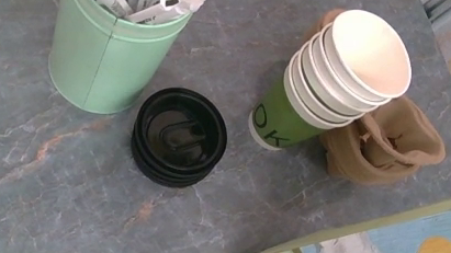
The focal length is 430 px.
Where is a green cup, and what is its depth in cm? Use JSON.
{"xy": [104, 57], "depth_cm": 35.5}
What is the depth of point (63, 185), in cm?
40.7
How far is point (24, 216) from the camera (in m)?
0.38
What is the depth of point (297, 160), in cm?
52.6
